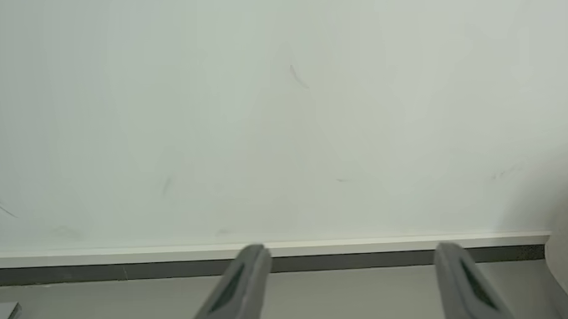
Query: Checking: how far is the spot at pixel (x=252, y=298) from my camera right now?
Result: 9.0 cm or so.
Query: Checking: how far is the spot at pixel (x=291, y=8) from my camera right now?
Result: 57.8 cm or so.
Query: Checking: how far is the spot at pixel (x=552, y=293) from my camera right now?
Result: 61.0 cm or so.
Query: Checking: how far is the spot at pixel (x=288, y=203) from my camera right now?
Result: 71.7 cm or so.
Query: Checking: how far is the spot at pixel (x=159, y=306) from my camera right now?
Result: 72.4 cm or so.
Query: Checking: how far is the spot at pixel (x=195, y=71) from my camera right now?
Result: 61.6 cm or so.
